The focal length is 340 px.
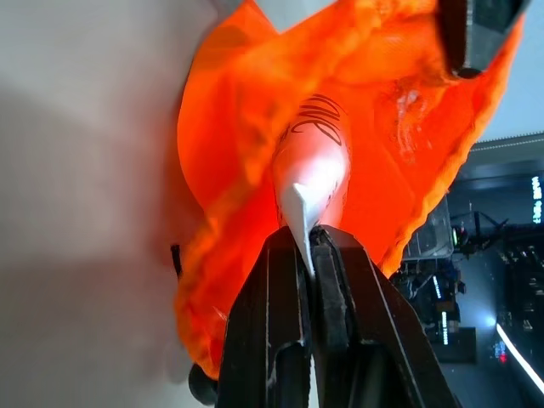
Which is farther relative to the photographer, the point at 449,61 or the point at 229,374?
the point at 449,61

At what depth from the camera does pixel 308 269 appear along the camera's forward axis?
0.230ft

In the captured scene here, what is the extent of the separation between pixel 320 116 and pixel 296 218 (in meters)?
0.031

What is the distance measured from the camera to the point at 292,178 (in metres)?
0.078

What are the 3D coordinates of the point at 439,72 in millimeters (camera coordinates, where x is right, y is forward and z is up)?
(48, 94, 37)

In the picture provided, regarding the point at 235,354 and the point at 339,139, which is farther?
the point at 339,139

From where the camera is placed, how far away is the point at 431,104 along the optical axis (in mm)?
125

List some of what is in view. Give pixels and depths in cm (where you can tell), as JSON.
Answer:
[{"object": "pouch", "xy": [230, 110]}, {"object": "tube", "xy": [313, 166], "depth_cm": 8.0}]

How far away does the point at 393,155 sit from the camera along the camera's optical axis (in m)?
0.136

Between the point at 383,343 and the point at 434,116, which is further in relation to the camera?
the point at 434,116

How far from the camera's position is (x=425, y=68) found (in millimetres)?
95

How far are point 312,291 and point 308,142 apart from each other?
36 millimetres

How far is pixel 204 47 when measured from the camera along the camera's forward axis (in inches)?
6.43

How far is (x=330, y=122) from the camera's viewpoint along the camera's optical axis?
9.1 centimetres

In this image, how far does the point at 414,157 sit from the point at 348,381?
9.9 cm

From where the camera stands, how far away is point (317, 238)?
0.257 feet

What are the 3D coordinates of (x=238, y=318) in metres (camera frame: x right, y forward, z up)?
(-0.006, 0.064, -0.022)

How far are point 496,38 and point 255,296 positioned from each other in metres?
0.093
